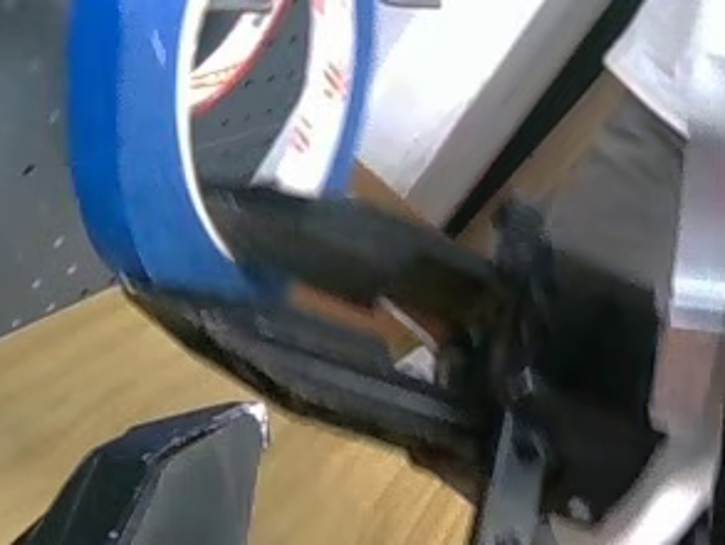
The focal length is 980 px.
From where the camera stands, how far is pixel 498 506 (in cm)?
18.8

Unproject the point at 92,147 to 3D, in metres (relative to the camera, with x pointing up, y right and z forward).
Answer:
(0.022, -0.046, 0.182)

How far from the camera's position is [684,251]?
0.162 metres

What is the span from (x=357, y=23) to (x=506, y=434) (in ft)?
0.446

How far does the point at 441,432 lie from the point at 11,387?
279mm

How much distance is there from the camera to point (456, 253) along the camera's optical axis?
0.746 ft

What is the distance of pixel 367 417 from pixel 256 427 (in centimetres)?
10.5

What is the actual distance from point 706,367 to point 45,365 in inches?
14.11

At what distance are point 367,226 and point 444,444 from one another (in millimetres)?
51

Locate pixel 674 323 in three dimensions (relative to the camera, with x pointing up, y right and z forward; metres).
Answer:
(-0.008, 0.052, 0.158)

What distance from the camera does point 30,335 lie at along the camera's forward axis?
46.7 cm

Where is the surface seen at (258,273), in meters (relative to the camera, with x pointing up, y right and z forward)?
(-0.001, -0.022, 0.218)

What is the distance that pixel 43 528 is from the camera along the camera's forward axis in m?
0.075

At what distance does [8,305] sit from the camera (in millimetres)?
481

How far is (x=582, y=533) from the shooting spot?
0.705 feet

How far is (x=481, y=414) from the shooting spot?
0.213 meters

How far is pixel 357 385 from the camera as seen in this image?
210 mm
